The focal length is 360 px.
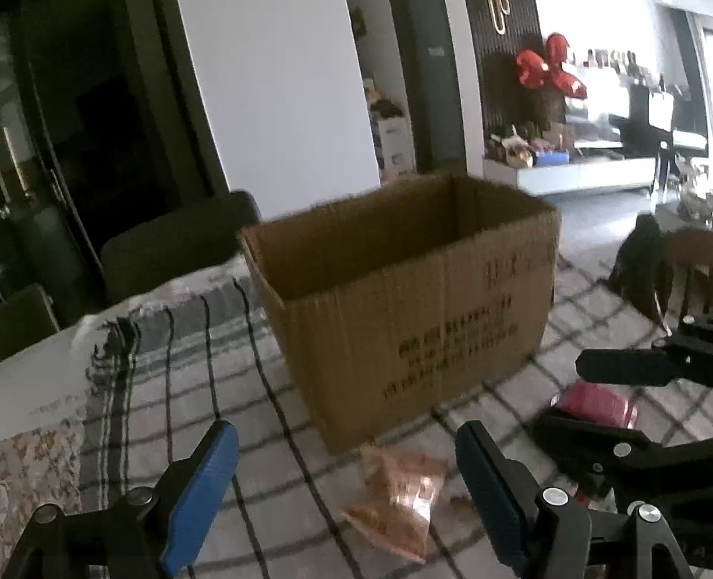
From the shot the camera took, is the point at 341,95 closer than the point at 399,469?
No

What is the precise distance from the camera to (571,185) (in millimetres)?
2176

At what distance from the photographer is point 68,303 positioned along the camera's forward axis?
130.8 cm

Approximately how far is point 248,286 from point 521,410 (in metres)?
0.42

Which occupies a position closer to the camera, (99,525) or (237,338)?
(99,525)

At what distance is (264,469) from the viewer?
10.33 inches

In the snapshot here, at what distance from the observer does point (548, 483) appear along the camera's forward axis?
0.685 feet

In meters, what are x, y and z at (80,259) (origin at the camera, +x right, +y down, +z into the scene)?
(-1.217, -0.176, 1.244)

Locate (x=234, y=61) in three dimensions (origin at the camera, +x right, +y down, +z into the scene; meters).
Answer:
(-0.419, -0.824, 1.035)

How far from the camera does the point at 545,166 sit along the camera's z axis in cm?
203.6

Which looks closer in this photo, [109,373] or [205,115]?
[109,373]

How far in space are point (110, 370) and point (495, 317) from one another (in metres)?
0.48

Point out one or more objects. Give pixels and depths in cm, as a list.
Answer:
- copper-coloured snack bag (398, 496): 19.6 cm
- pink packet (596, 402): 23.3 cm
- checked tablecloth (247, 525): 21.9 cm
- cardboard box (410, 298): 21.3 cm

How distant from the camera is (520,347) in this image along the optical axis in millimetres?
299

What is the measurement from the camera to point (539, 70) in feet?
6.32

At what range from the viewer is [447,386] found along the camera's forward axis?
0.28 meters

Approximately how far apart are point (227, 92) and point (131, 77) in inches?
18.98

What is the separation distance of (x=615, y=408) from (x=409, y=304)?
19.7 centimetres
